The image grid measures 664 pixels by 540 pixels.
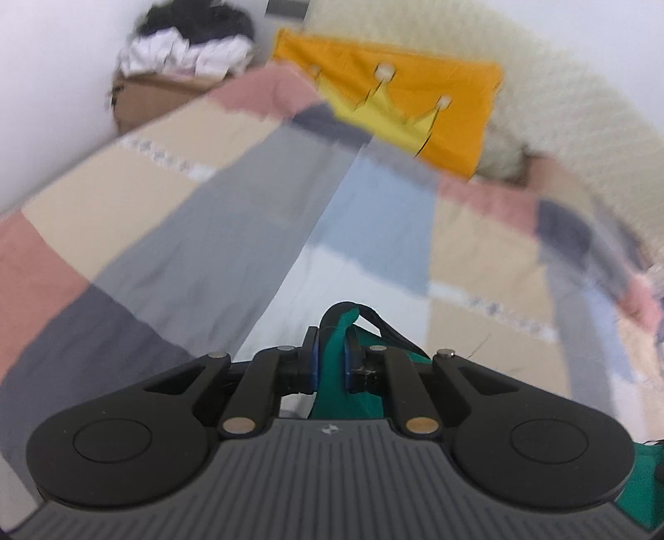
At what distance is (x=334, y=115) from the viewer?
596 mm

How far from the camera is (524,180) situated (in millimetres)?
736

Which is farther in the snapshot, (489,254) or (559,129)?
(559,129)

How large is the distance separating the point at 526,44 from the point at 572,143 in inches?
12.60

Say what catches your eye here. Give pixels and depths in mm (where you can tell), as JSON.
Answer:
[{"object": "garment", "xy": [340, 332]}, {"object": "yellow crown", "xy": [382, 119], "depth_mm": 633}, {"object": "bedspread", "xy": [233, 233], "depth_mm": 325}]

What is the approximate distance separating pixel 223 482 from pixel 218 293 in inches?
9.47

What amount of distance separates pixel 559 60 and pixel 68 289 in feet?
3.706

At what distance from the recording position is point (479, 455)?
0.047 meters

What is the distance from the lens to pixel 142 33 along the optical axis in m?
0.600

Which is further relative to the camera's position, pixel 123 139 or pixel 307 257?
pixel 123 139

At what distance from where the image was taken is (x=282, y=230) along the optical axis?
353mm

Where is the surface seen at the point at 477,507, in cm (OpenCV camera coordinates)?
(2.4, 4.1, 3.4)

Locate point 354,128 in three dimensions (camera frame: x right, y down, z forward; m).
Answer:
(0.048, -0.268, 0.593)

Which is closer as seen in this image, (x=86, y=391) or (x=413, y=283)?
(x=86, y=391)

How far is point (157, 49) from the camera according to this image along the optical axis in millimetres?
603

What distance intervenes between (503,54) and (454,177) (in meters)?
0.445

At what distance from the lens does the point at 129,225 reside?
0.286 m

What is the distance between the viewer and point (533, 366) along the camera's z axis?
1.020 feet
